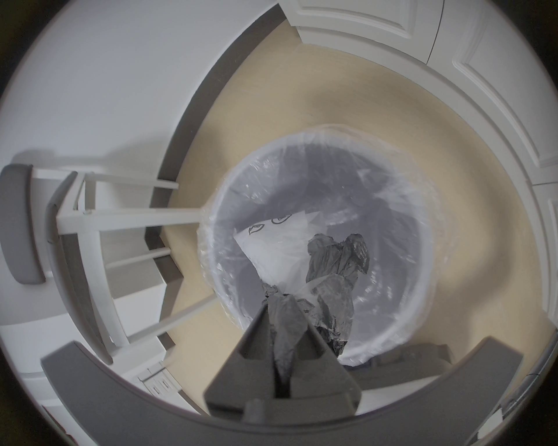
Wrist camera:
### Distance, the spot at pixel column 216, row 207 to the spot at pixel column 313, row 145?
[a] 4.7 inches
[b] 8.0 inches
a

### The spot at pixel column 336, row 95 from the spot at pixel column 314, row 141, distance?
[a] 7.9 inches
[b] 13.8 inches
b

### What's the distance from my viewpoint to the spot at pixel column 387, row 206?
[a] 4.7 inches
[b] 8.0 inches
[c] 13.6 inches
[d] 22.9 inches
a

